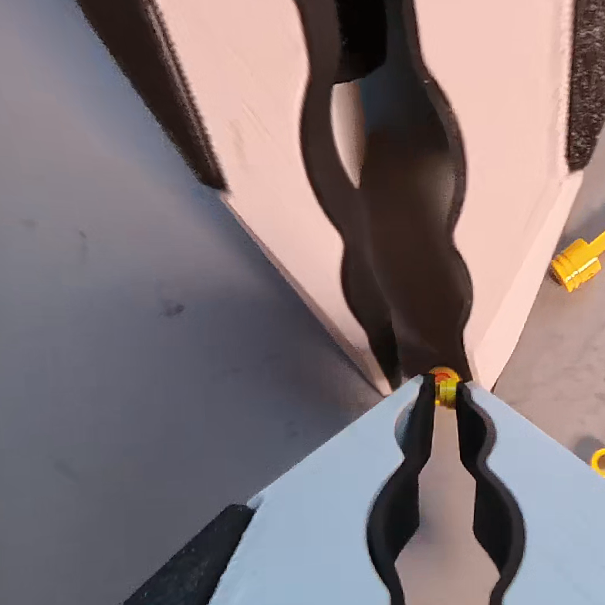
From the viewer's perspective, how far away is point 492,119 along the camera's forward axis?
11.3 cm

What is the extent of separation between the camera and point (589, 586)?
0.226ft

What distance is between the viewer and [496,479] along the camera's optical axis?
9.4 cm

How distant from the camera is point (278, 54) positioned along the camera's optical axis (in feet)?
0.397

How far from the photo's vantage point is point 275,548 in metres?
0.086

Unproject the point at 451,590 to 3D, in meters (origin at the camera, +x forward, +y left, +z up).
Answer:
(0.155, -0.041, -0.080)

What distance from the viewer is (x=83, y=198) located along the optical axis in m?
0.213

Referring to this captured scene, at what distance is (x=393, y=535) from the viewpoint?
0.093 metres

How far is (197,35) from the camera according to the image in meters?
0.124

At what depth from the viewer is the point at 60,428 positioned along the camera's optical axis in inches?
8.14
